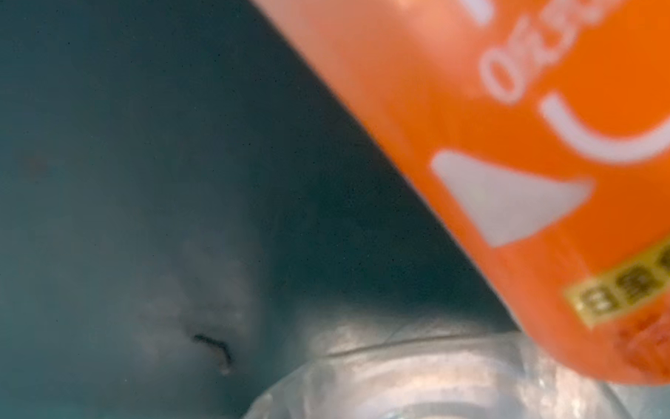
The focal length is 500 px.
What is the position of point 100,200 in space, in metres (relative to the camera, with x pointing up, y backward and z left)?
(0.000, -0.103, 0.040)

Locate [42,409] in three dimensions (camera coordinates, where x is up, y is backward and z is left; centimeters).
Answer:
(-4.0, -11.7, 5.9)

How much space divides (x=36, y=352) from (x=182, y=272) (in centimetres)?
3.4

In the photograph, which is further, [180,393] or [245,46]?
[180,393]

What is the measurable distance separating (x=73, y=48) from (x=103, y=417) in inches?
2.73

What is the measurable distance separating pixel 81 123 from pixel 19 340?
0.145ft

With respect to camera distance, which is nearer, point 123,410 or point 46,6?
point 46,6

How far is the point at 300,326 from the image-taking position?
0.107m

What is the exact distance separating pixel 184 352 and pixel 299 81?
5.7cm

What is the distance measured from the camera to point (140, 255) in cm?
10.5

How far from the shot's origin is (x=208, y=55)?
0.308 feet

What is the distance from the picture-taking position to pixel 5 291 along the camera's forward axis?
0.360ft

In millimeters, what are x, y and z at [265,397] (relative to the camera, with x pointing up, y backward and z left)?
(-39, -112, 14)

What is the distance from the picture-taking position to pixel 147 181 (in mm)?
101

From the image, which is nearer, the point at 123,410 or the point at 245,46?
the point at 245,46

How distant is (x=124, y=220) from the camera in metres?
0.104

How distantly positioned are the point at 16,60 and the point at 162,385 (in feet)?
0.198

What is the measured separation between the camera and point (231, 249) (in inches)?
4.07

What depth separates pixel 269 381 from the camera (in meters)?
0.111

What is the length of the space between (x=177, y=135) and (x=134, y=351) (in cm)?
4.3

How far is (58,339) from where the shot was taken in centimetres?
11.2
